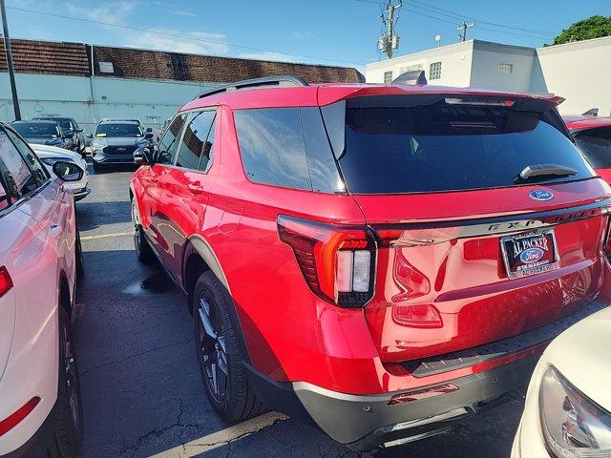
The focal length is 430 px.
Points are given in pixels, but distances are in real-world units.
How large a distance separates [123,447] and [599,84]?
27630 mm

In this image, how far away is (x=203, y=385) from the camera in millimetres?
2732

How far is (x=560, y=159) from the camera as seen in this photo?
2244 mm

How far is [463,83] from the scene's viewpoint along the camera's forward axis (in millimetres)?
24172

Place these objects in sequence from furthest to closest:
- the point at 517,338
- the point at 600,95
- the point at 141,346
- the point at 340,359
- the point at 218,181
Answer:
1. the point at 600,95
2. the point at 141,346
3. the point at 218,181
4. the point at 517,338
5. the point at 340,359

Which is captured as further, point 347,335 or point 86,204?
point 86,204

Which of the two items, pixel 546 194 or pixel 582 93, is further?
pixel 582 93

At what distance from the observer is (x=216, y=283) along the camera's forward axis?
7.80 feet

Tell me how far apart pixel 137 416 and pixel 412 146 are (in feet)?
7.19

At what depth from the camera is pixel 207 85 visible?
33.5 metres

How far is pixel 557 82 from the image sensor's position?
24.9m

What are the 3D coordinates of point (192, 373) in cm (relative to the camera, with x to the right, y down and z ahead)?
(-79, 101, 304)

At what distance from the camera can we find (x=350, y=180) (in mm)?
1714

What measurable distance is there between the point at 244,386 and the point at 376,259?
1116 mm

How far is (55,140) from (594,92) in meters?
25.3

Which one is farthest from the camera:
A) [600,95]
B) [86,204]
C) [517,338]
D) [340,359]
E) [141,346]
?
[600,95]

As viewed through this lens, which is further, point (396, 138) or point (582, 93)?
point (582, 93)

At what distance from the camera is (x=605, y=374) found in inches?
47.0

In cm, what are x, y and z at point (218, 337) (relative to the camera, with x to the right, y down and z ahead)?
(-50, 62, 249)

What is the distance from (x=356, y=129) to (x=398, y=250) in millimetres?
556

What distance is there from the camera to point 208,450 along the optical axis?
2.31m

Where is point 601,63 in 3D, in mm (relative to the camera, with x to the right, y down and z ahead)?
(15415, -8613, 22609)

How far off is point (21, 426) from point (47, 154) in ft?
24.4
